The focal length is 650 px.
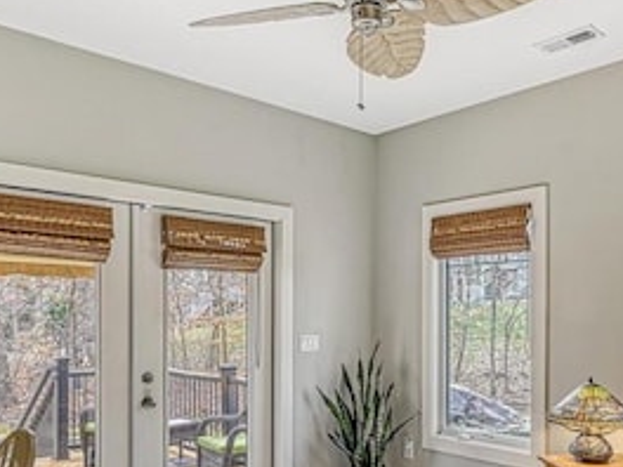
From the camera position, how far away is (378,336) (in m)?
4.38

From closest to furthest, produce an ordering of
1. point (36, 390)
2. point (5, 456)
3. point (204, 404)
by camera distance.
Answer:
1. point (5, 456)
2. point (36, 390)
3. point (204, 404)

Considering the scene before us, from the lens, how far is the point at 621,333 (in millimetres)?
3065

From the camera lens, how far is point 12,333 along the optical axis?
3056 mm

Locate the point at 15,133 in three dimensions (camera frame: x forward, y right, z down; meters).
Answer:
(3.14, -1.32, -0.42)

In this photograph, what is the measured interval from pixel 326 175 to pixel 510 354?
1645 mm

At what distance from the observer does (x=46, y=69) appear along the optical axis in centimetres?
325

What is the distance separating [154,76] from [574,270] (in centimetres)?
244

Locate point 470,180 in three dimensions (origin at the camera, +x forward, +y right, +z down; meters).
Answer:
(3.93, 0.99, -0.30)

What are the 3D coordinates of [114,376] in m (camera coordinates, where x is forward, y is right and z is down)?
(3.29, -0.98, 0.74)

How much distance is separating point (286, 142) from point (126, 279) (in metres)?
1.34

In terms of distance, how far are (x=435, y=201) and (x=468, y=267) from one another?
1.56 feet

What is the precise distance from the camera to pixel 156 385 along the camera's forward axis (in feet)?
11.3

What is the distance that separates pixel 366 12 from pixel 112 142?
1762mm

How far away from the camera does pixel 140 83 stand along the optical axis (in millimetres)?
3557

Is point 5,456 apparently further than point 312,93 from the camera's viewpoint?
No

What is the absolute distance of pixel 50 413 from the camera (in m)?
3.11

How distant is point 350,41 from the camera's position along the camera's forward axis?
2.37 meters

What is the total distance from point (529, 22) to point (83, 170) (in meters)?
2.19

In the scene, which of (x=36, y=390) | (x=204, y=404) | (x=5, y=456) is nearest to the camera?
(x=5, y=456)

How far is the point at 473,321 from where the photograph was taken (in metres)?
3.91

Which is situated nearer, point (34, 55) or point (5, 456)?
point (5, 456)

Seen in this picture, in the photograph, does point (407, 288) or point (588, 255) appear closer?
point (588, 255)
